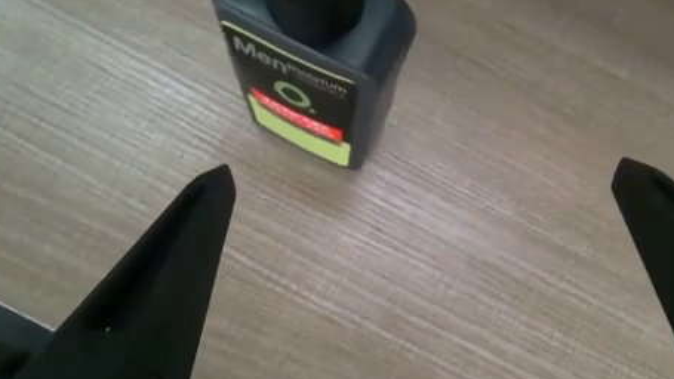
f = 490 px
Operator: The point at (144, 370) is it farther from camera than the point at (376, 175)?
Robot: No
Operator: How far is the point at (310, 354) from me, looking through this camera?
Robot: 0.226 meters
Operator: What's the distance to the point at (289, 284) from the camera position?
Robot: 0.234 meters
Operator: How far is the point at (634, 79) from where the picture was taken?
Robot: 0.273 meters
Operator: distance from camera to the point at (532, 210)?
Robot: 0.249 meters
Operator: I'd like the distance from the camera to the point at (658, 99).
Robot: 0.269 meters
